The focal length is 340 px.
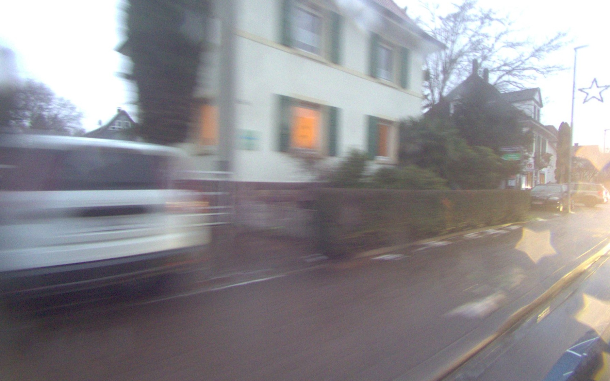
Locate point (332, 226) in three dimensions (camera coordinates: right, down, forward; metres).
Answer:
(0.45, 0.56, 5.46)

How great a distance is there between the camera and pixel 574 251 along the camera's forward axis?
6809mm

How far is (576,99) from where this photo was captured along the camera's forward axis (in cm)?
1707

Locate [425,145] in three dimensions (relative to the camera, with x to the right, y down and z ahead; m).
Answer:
(4.72, -1.71, 13.20)

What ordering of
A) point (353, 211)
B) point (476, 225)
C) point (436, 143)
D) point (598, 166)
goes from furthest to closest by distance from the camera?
point (598, 166)
point (436, 143)
point (476, 225)
point (353, 211)

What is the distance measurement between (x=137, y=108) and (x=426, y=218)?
22.3ft

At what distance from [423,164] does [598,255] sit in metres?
6.66

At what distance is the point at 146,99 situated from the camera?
23.9 feet

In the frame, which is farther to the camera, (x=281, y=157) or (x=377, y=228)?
(x=281, y=157)

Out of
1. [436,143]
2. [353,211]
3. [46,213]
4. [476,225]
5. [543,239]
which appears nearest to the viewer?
[46,213]

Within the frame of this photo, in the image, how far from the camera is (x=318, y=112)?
1075 cm

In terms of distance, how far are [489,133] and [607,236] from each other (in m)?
9.30

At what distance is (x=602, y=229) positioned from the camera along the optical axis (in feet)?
33.6

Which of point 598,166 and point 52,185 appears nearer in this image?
point 52,185

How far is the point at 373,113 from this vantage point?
1224cm

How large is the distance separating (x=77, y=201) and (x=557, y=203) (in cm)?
2144

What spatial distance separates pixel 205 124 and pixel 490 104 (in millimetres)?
16397

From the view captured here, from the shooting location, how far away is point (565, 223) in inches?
460

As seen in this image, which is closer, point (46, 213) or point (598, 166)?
point (46, 213)

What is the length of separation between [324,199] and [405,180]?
4553 mm

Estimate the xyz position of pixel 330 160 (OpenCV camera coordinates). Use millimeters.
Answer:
(810, -929, 10859)

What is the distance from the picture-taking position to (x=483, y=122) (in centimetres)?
1710

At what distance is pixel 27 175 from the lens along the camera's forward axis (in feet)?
8.97
